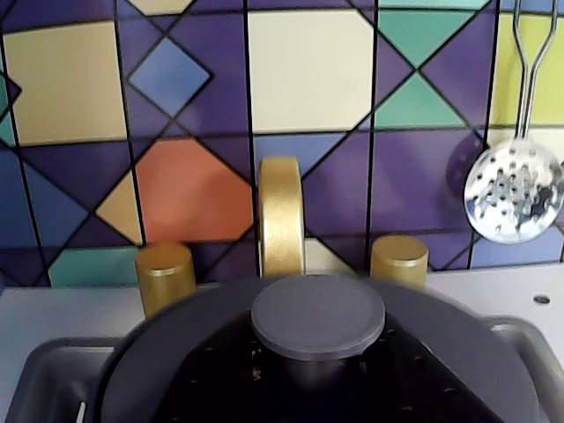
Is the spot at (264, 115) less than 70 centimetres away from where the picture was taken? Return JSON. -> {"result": true}
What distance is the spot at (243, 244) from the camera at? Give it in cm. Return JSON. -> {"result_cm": 30}
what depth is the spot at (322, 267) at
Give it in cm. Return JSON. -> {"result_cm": 31}
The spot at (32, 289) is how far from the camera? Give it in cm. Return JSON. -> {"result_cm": 32}
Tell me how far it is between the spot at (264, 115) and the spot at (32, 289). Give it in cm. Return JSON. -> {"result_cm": 17}
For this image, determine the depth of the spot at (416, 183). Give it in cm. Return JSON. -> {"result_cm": 30}
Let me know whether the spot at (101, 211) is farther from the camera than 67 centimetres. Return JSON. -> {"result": false}
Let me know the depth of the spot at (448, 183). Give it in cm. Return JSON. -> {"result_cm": 30}
